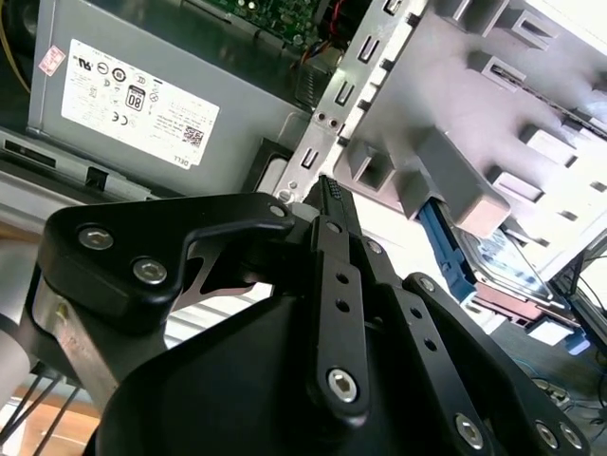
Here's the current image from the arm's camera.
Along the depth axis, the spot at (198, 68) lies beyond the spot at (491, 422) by 10.5 cm.
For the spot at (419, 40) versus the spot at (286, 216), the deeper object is the spot at (419, 40).
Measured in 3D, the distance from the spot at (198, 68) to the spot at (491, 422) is 18.7 cm.
